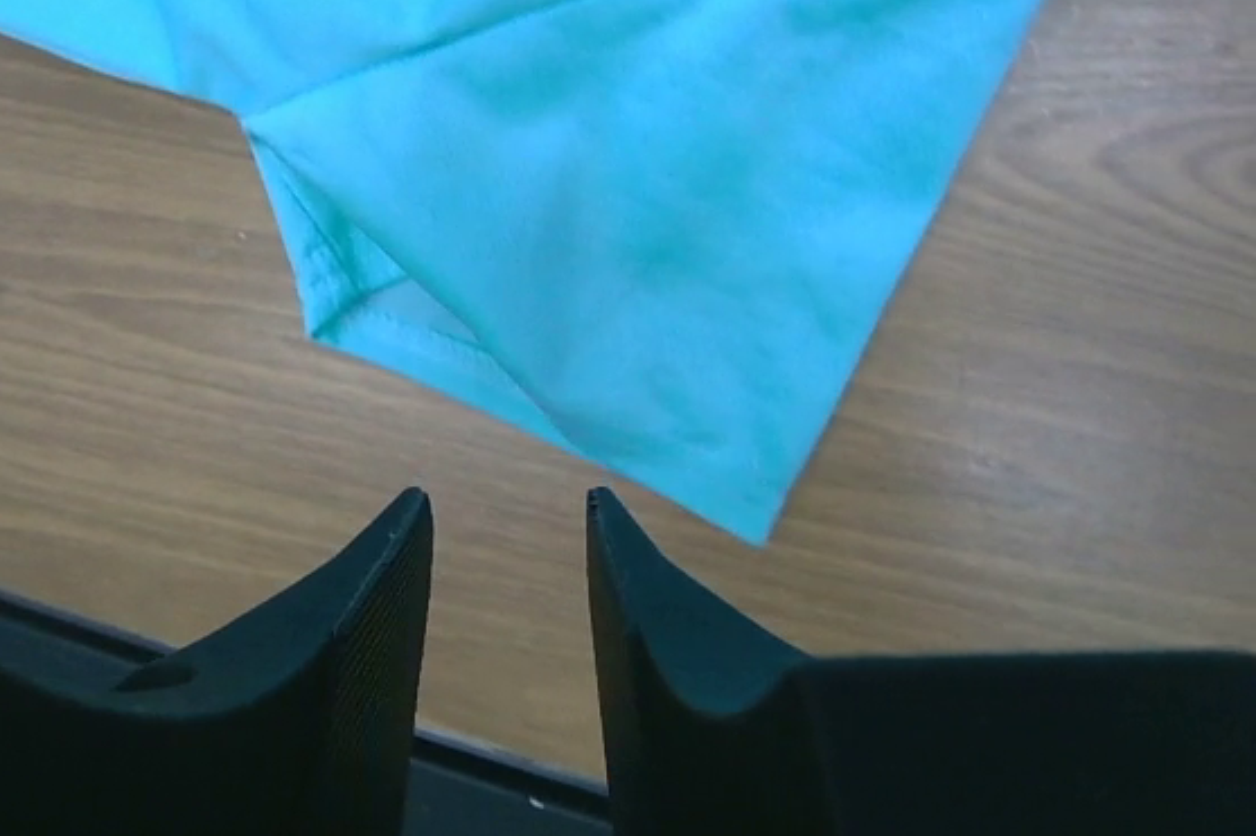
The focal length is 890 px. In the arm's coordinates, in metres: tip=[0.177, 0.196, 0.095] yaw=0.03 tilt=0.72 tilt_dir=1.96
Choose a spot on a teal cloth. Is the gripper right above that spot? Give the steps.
Teal cloth: pixel (612, 122)
Where the gripper would land: (601, 415)
Offset right in the image ≈ 0.004 m
Offset up in the image ≈ 0.067 m
Image right, in the arm's axes = (cos(yaw), sin(yaw)) = (cos(0.03), sin(0.03)) = (1.000, 0.030)
Image up, in the arm's axes = (-sin(yaw), cos(yaw)) = (-0.030, 1.000)
Move = offset right × image right + offset up × image up = 0.004 × (1.000, 0.030) + 0.067 × (-0.030, 1.000) = (0.002, 0.067) m
Goal = tip + move = (0.177, 0.196) + (0.002, 0.067) = (0.179, 0.263) m
Length of the move = √(0.002² + 0.067²) = 0.067 m
Lined up (within 0.02 m)? 0.067 ≥ 0.02, so no
